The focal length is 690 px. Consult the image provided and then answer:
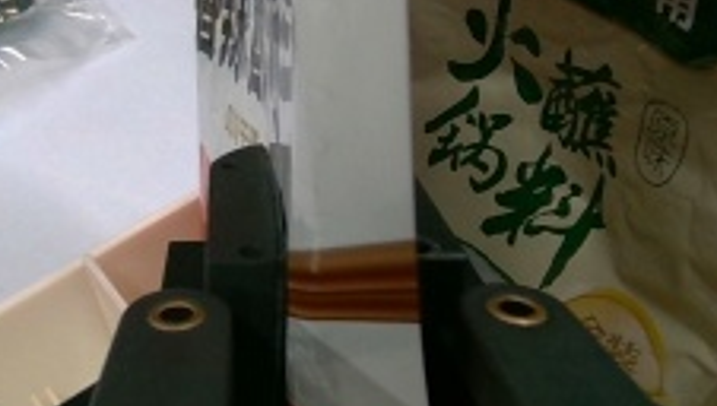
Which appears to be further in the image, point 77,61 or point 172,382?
point 77,61

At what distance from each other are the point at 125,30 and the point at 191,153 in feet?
0.360

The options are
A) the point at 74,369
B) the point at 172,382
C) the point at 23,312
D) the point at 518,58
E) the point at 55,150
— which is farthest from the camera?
the point at 55,150

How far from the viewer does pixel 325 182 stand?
0.208 feet

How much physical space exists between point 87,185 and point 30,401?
4.25 inches

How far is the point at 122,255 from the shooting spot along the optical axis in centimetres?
18.2

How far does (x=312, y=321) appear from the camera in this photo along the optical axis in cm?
6.6

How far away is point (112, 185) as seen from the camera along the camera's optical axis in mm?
269

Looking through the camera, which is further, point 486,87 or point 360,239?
point 486,87

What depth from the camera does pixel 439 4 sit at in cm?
14.3

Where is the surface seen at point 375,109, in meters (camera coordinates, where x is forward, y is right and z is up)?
(0.062, 0.001, 0.008)

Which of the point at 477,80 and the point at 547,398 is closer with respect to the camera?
the point at 547,398

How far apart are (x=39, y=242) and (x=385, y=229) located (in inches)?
8.61

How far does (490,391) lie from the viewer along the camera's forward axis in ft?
0.224

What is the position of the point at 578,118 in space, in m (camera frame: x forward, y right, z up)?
(0.131, 0.039, 0.015)

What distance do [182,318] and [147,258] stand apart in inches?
4.85

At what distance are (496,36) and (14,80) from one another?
26.7 cm

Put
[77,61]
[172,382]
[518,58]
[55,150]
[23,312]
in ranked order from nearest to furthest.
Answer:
[172,382]
[518,58]
[23,312]
[55,150]
[77,61]

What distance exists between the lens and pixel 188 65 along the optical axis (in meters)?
0.326

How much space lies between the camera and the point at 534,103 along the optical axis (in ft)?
0.455

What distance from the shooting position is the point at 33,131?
290mm

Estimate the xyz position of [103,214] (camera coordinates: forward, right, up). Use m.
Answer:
(0.258, -0.099, -0.005)

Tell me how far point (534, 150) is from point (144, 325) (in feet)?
0.316
